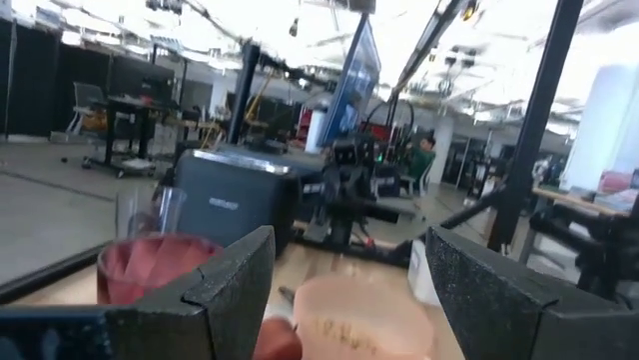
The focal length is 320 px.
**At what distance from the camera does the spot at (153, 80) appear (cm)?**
Depth: 453.5 centimetres.

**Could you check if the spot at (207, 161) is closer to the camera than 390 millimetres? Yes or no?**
no

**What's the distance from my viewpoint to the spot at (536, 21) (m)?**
The camera is 3.965 metres from the spot at (536, 21).

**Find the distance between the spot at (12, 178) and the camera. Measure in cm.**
That's 339.4 centimetres.

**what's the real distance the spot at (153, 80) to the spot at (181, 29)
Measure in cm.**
About 98.2 centimetres, straight-line.

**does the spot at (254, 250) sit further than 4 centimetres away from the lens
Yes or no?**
yes

